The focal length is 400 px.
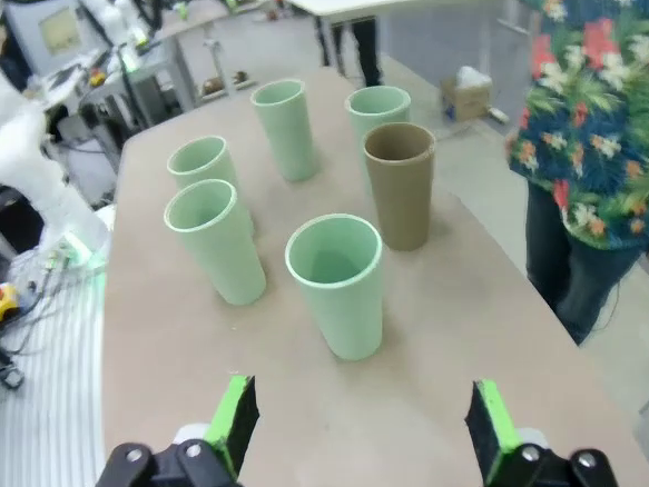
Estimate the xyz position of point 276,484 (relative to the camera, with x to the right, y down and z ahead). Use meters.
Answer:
(-0.052, 0.253, 0.365)

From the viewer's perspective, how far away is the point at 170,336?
1.729 feet

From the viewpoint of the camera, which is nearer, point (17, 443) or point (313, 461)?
point (313, 461)

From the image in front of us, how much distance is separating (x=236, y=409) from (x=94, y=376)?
2.415 ft

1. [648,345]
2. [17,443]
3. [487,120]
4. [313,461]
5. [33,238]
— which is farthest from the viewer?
[487,120]

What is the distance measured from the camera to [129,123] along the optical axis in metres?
2.619

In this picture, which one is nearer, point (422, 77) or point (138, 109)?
point (138, 109)

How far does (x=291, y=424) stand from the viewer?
41.1 centimetres

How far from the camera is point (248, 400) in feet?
0.395

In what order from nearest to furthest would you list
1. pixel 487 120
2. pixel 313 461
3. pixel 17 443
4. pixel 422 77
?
pixel 313 461 → pixel 17 443 → pixel 487 120 → pixel 422 77

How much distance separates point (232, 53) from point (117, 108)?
217.9 centimetres

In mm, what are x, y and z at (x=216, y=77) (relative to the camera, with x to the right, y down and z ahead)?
(-1066, -1645, 3607)

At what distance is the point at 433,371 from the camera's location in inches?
16.69

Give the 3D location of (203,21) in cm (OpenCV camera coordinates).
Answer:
(-76.0, -139.1, 214.8)

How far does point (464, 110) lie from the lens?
2.362m

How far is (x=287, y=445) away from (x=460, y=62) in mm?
3326

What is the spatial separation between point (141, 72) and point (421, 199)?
2.201 m

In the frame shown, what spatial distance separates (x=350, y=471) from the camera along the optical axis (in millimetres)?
362

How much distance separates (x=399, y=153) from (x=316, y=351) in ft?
0.897

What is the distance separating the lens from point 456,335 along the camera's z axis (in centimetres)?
45.0

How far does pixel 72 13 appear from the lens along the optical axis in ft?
7.550

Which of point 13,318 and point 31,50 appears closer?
point 13,318

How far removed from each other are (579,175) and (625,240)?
141 mm
